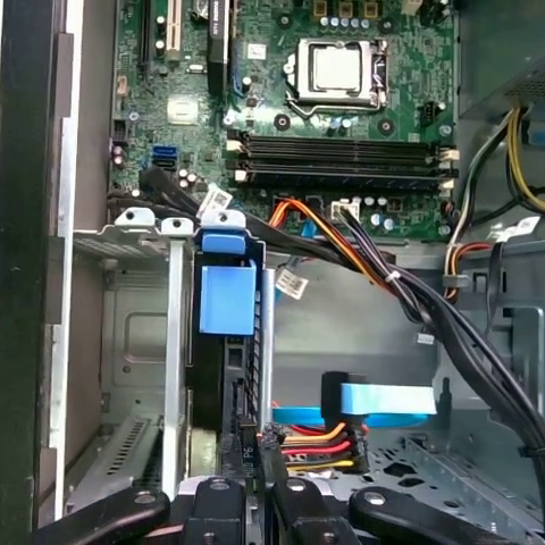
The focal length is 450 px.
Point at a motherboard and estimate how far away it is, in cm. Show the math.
Pixel: (313, 101)
Edge pixels: (114, 120), (453, 120)
Apparent span = 453 - 114 = 339 px
Actual span ≈ 24.2 cm
Depth = focal length * actual span / apparent span = 450 * 24.2 / 339 = 32.1 cm
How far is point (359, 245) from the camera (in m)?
0.27
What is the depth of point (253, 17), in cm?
32.1
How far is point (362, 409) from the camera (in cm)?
17.4
